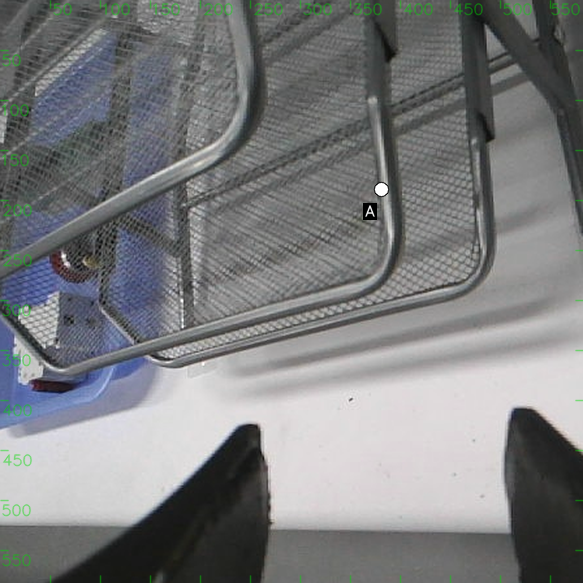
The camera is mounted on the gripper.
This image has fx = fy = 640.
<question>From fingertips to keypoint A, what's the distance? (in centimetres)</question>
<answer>10 cm</answer>
